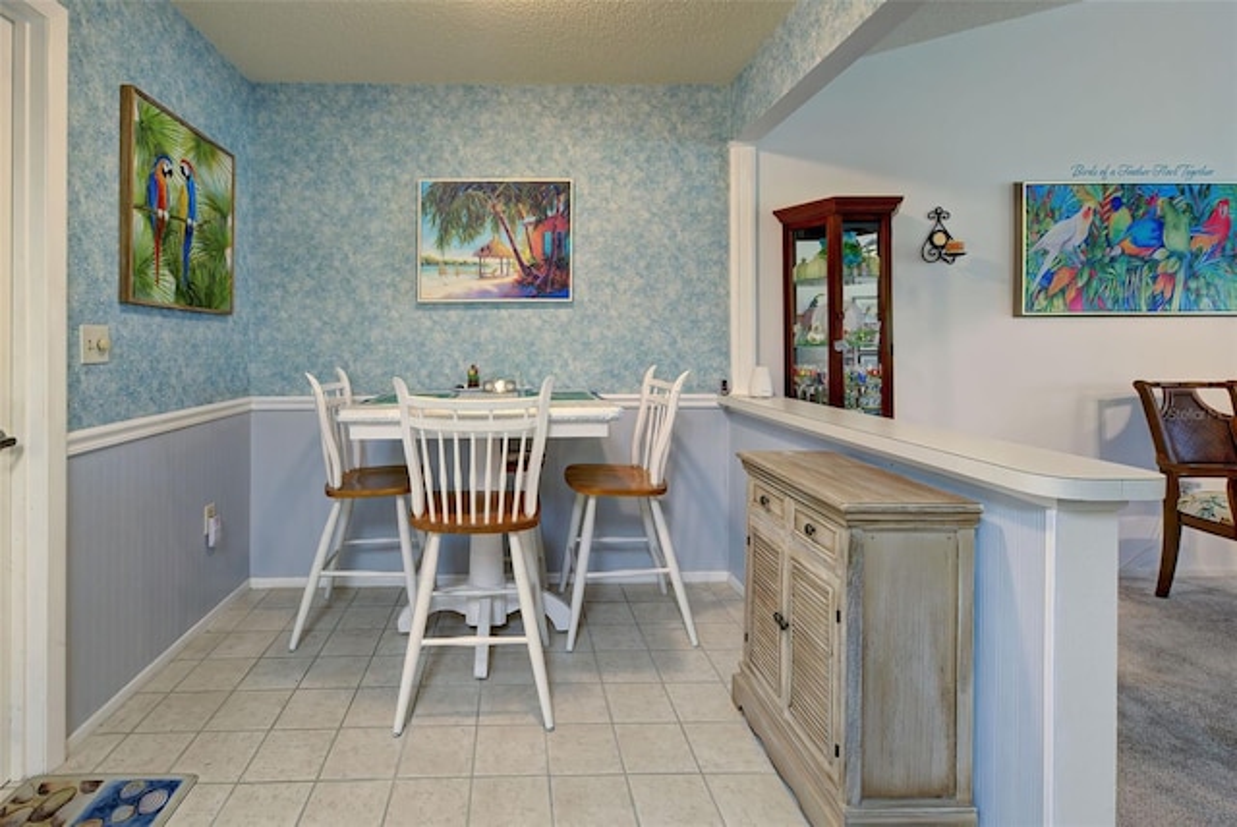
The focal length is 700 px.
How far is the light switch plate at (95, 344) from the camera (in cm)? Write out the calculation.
Opposite edges: (95, 324), (95, 364)
Real size ~ 11.6 cm
Apparent size = 364 - 324 = 40 px
Distance from the camera = focal length * real size / apparent size = 700 * 11.6 / 40 = 203.0 cm
